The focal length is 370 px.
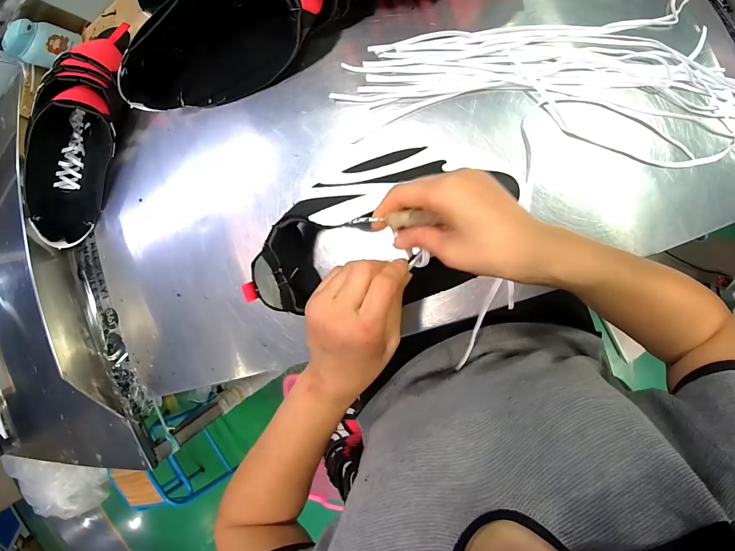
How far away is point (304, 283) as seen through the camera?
0.346 meters

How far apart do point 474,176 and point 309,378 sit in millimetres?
211

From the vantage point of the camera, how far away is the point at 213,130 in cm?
39.9

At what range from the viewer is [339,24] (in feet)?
1.134

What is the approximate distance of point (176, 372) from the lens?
1.474 feet

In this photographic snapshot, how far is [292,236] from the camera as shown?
14.18 inches

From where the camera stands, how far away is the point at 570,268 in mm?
223

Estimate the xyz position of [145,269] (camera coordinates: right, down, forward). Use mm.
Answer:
(-306, -10, 445)

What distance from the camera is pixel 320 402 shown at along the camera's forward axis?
0.305m

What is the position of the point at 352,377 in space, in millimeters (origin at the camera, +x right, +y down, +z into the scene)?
(-12, 80, 285)

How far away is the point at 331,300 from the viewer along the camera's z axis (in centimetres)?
28.1

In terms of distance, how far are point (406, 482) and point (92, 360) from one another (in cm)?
51.8

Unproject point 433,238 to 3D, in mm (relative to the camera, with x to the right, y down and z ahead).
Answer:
(47, -27, 259)

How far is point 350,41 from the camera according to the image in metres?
0.350

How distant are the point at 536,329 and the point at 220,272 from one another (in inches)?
15.07

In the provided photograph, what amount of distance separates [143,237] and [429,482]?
46.1 cm

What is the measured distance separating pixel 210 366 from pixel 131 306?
0.163m

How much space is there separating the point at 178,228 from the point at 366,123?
265 mm
